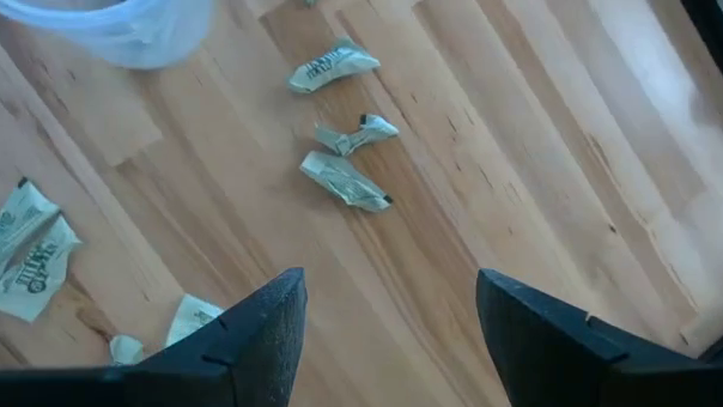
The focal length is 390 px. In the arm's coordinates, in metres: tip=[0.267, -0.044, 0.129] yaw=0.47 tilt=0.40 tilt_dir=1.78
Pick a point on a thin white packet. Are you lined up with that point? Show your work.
Thin white packet: pixel (32, 280)
Going straight down, the gripper lands at: (353, 251)
Error right in the image ≈ -0.185 m
Error up in the image ≈ -0.015 m
Image right, in the arm's axes = (cos(yaw), sin(yaw)) = (cos(0.47), sin(0.47)) = (0.892, 0.453)
Image up, in the arm's axes = (-sin(yaw), cos(yaw)) = (-0.453, 0.892)
Move = error right * image right + error up * image up = -0.185 * (0.892, 0.453) + (-0.015) * (-0.453, 0.892) = (-0.158, -0.097) m
New position = tip + move = (0.267, -0.044) + (-0.158, -0.097) = (0.109, -0.141) m
Distance to move = sqrt((-0.158)^2 + (-0.097)^2) = 0.185 m
Lined up (within 0.02 m)? 0.185 >= 0.02, so no
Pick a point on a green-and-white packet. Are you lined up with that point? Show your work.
Green-and-white packet: pixel (26, 211)
Going straight down, the gripper lands at: (353, 251)
Error right in the image ≈ -0.189 m
Error up in the image ≈ 0.024 m
Image right, in the arm's axes = (cos(yaw), sin(yaw)) = (cos(0.47), sin(0.47)) = (0.892, 0.453)
Image up, in the arm's axes = (-sin(yaw), cos(yaw)) = (-0.453, 0.892)
Move = error right * image right + error up * image up = -0.189 * (0.892, 0.453) + 0.024 * (-0.453, 0.892) = (-0.179, -0.064) m
New position = tip + move = (0.267, -0.044) + (-0.179, -0.064) = (0.088, -0.108) m
Distance to move = sqrt((-0.179)^2 + (-0.064)^2) = 0.190 m
Lined up (within 0.02 m)? 0.190 >= 0.02, so no
